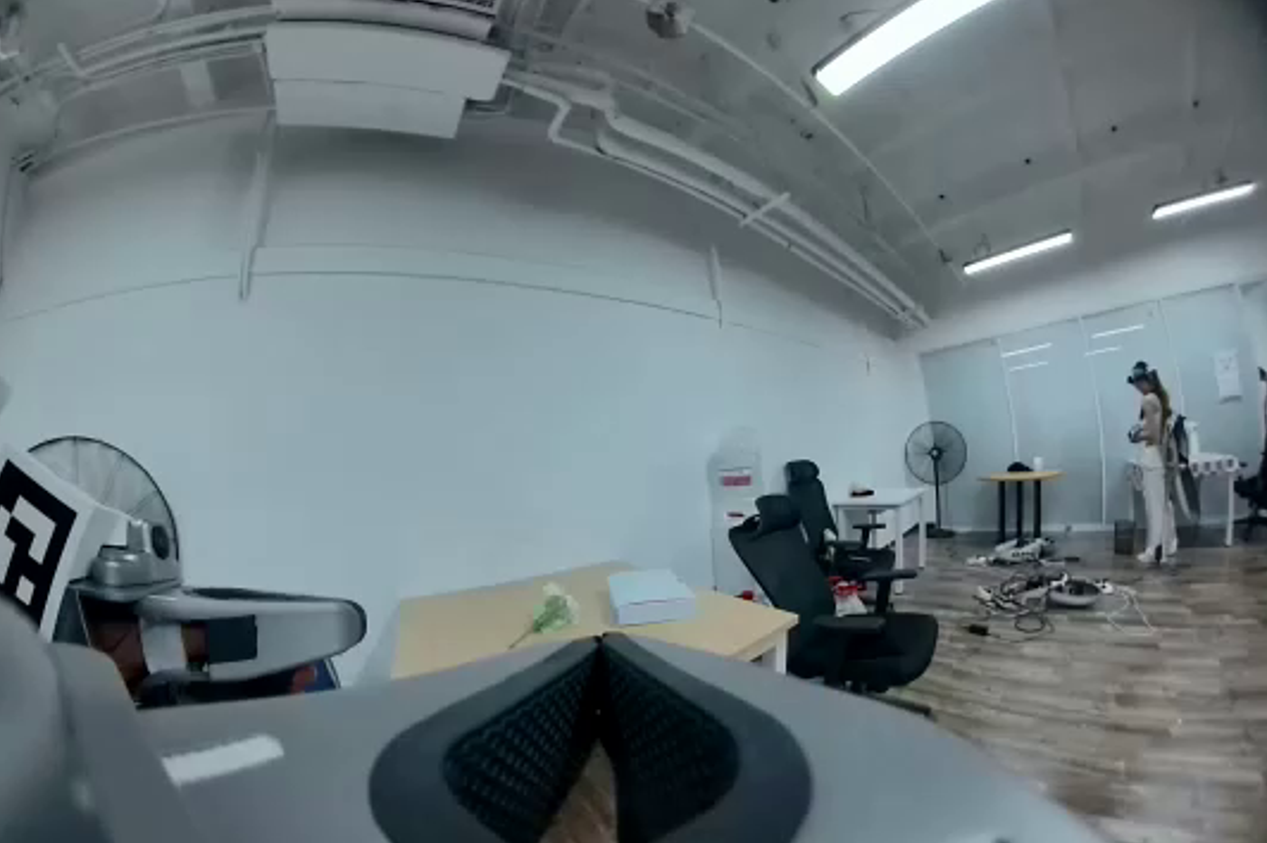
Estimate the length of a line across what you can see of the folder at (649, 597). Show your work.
Real span: about 25.3 cm
Endpoints: (608, 597), (694, 597)
Apparent span = 694 - 608 = 86 px
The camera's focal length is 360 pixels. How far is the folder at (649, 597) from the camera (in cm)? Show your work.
Distance = focal length * real span / apparent span = 360 * 25.3 / 86 = 105.9 cm
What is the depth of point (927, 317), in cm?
347.7
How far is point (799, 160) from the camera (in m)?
2.294
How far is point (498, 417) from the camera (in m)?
1.540
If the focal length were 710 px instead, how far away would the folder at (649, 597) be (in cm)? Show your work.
Distance = focal length * real span / apparent span = 710 * 25.3 / 86 = 208.9 cm
